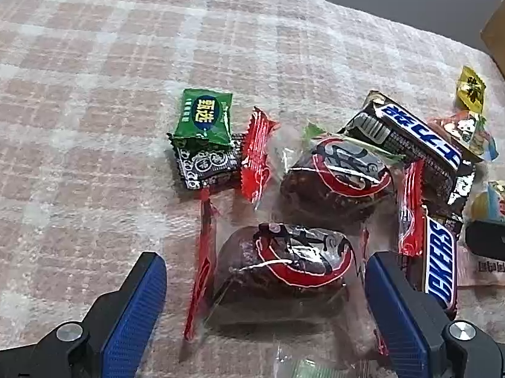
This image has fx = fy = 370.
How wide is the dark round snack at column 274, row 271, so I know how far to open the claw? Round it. 4 cm.
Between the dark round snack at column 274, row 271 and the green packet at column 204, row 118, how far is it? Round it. 8 cm.
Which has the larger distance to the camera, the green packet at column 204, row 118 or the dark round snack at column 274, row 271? The green packet.
